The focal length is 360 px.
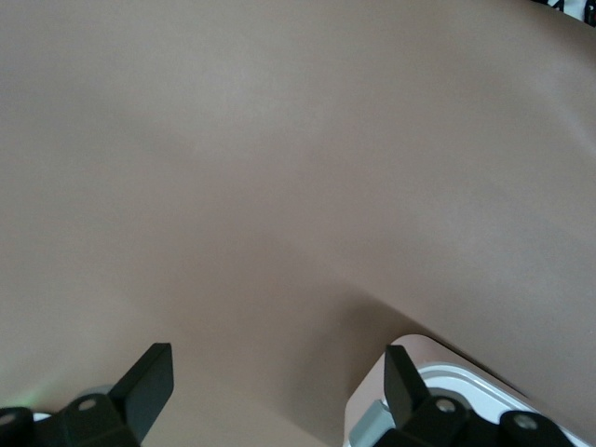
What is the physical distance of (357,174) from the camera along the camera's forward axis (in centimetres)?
52.5

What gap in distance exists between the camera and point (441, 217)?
527 millimetres

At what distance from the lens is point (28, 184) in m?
0.56

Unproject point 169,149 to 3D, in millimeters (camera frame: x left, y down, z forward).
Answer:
(195, -116, 536)

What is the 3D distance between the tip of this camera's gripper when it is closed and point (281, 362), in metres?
0.45

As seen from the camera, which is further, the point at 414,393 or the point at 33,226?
the point at 33,226

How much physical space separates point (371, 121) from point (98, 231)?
17.70 inches

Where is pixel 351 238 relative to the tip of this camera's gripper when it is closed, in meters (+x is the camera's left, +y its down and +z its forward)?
(-0.086, -0.045, 0.376)

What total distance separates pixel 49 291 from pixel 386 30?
65.5cm

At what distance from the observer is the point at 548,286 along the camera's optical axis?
0.53 m

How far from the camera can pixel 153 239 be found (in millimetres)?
561

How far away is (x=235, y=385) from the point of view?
23.36 inches

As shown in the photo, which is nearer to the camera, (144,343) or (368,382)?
(368,382)

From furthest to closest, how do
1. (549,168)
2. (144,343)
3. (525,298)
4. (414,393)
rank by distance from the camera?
(144,343) > (525,298) > (549,168) > (414,393)

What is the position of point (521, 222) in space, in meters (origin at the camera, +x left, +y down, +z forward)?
(-0.320, -0.008, 0.521)

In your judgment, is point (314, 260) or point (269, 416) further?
point (269, 416)

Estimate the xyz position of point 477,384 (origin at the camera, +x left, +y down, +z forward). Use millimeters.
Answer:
(-199, 176, 403)

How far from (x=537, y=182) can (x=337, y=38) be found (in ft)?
1.14

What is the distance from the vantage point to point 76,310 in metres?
0.59

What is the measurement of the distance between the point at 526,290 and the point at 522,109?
26.2 centimetres

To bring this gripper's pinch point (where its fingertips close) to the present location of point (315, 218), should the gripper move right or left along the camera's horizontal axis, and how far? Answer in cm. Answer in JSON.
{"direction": "right", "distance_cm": 3.2}

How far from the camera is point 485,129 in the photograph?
0.50 m

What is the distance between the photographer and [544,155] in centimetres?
50.4

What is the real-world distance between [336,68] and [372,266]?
0.29 metres

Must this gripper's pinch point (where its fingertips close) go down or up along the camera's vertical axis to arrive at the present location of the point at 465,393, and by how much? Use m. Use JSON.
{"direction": "down", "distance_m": 0.124}

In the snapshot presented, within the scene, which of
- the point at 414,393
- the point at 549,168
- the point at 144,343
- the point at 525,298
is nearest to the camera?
the point at 414,393

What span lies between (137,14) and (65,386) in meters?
0.61
